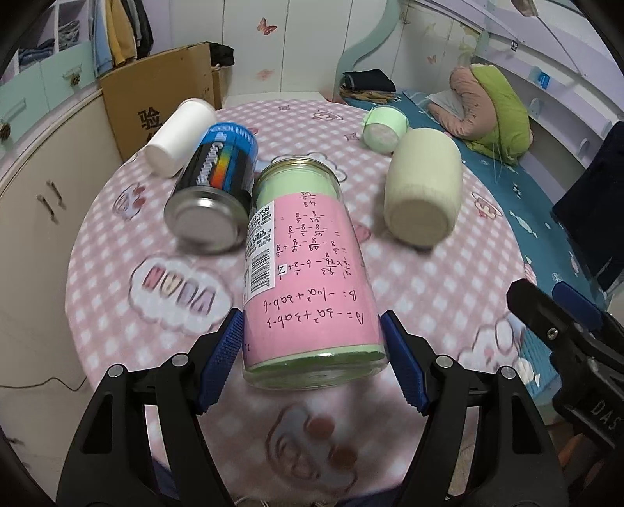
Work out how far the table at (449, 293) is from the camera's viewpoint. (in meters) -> About 0.179 meters.
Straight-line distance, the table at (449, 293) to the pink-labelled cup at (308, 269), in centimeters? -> It comes to 14.5 centimeters.
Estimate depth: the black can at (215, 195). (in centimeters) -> Its depth is about 14.0 centimeters.
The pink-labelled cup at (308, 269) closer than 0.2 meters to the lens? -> Yes
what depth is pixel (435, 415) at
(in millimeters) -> It's roughly 48 millimeters from the lens.
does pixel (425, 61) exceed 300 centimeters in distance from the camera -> No
